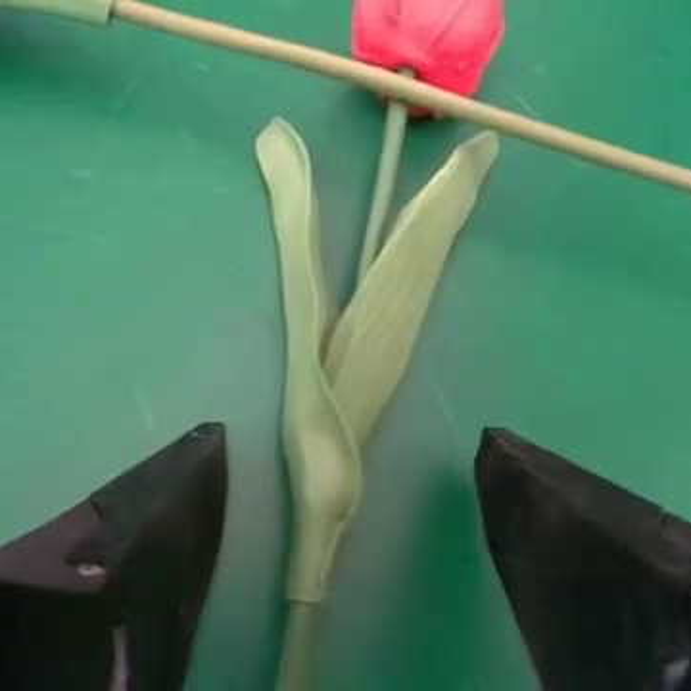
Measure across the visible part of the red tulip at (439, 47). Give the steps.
Physical size ≈ 3.2 cm
Opposite edges: (354, 47), (498, 47)
Apparent size = 498 − 354 = 144 px
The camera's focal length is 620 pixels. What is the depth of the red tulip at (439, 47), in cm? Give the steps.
Distance from the camera = focal length × physical size ÷ apparent size = 620 × 3.2 ÷ 144 = 13.8 cm
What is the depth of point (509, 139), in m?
0.149
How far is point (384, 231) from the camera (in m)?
0.128
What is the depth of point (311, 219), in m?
0.122
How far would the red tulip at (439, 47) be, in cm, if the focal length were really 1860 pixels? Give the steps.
Distance from the camera = focal length × physical size ÷ apparent size = 1860 × 3.2 ÷ 144 = 41.3 cm
